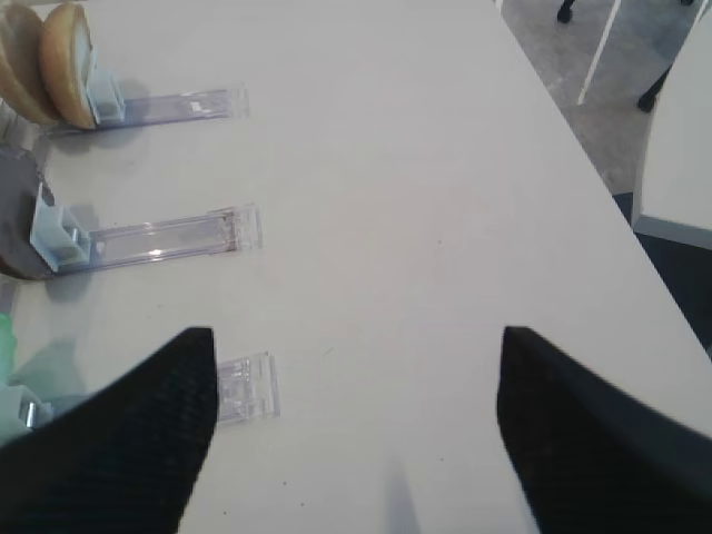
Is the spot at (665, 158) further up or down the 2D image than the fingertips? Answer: In the 2D image, the spot at (665, 158) appears further up.
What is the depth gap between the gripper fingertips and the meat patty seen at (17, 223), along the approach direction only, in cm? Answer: Around 16.6 centimeters forward.
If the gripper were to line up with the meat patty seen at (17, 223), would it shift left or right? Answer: Left, that's it.
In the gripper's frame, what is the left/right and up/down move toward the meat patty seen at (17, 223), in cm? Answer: Shift 17.6 centimeters left and 2.3 centimeters down.
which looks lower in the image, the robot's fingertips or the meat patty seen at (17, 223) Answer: In the image, the robot's fingertips appear lower than the meat patty seen at (17, 223).
